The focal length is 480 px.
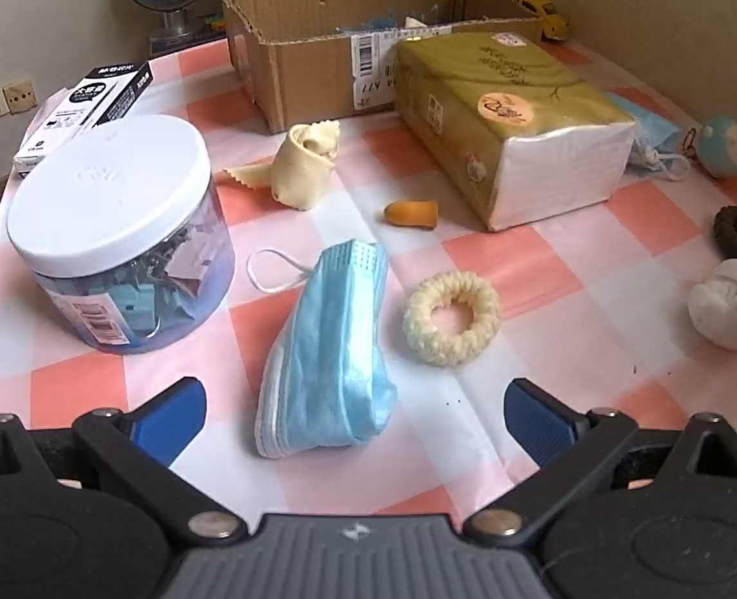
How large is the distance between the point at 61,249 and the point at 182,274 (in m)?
0.055

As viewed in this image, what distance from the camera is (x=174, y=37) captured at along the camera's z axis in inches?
36.88

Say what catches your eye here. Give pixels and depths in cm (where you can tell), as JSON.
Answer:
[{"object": "yellow car", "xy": [545, 13]}, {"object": "cream toy", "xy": [306, 165], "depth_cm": 24.3}, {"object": "jar", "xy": [122, 230], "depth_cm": 15.9}, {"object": "blue mask", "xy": [329, 352], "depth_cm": 16.7}, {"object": "cream ring", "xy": [452, 310]}, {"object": "small orange cap", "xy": [413, 215], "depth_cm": 24.7}]

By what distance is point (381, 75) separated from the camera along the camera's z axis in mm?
303

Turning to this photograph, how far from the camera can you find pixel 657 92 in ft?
1.225

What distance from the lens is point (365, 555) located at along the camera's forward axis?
0.184 feet

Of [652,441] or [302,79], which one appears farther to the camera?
[302,79]

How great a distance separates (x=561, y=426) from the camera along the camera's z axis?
0.107 m

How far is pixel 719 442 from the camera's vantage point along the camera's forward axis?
0.074 m

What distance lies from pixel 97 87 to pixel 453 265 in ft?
1.148

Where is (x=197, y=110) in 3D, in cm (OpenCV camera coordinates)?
(-13.7, -14.9, 34.5)

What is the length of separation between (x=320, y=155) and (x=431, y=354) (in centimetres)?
12.1

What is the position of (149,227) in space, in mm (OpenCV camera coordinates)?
(-82, -26, 165)

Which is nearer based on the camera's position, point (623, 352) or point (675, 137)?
point (623, 352)

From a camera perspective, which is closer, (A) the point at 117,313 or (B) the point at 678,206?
(A) the point at 117,313

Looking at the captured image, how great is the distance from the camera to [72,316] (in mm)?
187

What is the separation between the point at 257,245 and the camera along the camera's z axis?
0.249 meters

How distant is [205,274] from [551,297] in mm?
164
